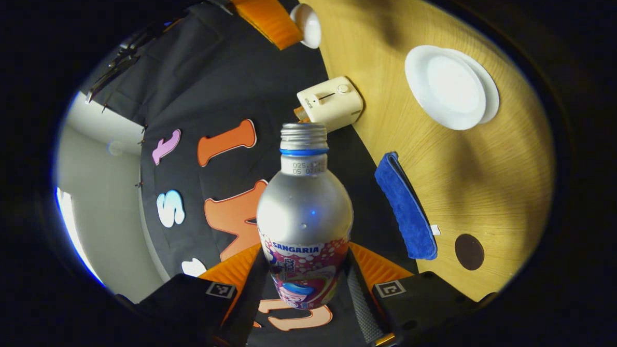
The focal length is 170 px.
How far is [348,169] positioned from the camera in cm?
54.6

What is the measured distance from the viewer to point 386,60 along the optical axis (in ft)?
0.64

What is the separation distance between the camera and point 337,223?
3.45 inches

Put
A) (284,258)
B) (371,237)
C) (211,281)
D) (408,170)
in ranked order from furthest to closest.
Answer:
(371,237), (408,170), (284,258), (211,281)

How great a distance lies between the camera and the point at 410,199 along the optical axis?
34.3 cm

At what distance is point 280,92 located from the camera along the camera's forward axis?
0.53 meters

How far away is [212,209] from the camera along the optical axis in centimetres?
55.3

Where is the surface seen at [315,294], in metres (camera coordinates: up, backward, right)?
(-0.115, -0.104, 0.007)

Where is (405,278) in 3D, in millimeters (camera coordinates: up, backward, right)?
(-66, -63, 55)

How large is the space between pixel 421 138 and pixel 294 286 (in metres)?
0.30

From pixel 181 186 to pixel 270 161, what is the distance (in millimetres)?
476

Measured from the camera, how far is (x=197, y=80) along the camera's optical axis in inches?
20.46

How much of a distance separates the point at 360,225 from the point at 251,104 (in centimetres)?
61.5

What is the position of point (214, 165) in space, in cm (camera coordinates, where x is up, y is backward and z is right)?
(3.8, -58.3, -37.3)

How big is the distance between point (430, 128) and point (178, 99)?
96.2cm

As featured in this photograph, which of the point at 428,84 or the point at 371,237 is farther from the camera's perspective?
the point at 371,237

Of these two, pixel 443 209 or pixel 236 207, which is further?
pixel 236 207

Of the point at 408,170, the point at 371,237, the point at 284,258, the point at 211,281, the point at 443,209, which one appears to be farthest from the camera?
the point at 371,237

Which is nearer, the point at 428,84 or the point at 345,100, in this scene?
the point at 428,84

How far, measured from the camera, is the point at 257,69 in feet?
1.70

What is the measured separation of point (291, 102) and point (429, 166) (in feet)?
1.60

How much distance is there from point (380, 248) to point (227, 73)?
0.95 meters

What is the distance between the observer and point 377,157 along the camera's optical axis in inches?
19.80
